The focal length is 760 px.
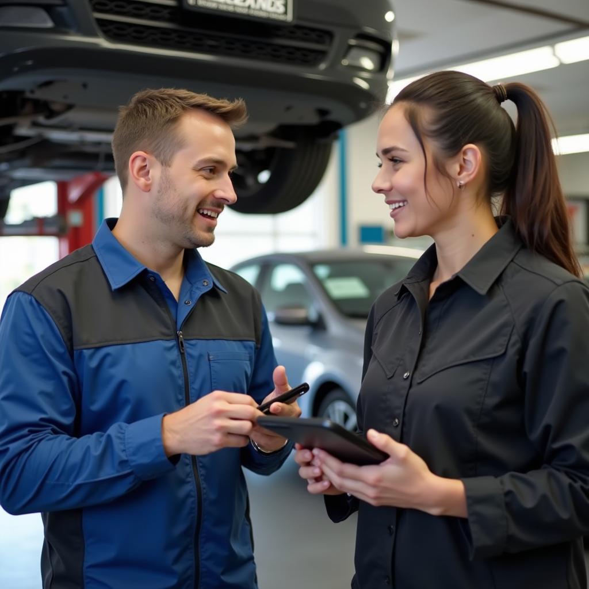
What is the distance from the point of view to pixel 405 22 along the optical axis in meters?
7.93

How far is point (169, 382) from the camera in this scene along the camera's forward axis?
143 centimetres

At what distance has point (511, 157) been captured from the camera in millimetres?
1341

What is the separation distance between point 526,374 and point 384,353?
0.29 metres

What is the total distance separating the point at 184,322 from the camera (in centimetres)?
149

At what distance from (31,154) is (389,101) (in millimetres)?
2450

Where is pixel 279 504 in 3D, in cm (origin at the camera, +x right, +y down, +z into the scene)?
(-7, 98, 350)

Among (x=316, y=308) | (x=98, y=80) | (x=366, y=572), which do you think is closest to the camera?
(x=366, y=572)

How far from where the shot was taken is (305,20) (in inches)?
109

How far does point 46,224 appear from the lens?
418 centimetres

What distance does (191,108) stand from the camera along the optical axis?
1.56 meters

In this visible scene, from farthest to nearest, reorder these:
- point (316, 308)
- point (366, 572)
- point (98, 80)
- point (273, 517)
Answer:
point (316, 308) → point (273, 517) → point (98, 80) → point (366, 572)

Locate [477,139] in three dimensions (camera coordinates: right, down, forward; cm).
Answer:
(32, -27, 131)

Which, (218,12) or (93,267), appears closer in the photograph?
(93,267)

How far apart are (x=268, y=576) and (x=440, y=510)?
1.78 meters

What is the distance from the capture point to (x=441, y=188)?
1305mm

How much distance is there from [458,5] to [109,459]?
704 cm

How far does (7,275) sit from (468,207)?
859 centimetres

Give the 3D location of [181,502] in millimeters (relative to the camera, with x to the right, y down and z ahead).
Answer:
(-212, 389, 1413)

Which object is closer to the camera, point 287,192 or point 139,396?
point 139,396

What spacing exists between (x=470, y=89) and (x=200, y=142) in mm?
547

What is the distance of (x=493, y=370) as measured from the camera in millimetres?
1176

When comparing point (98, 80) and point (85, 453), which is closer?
point (85, 453)
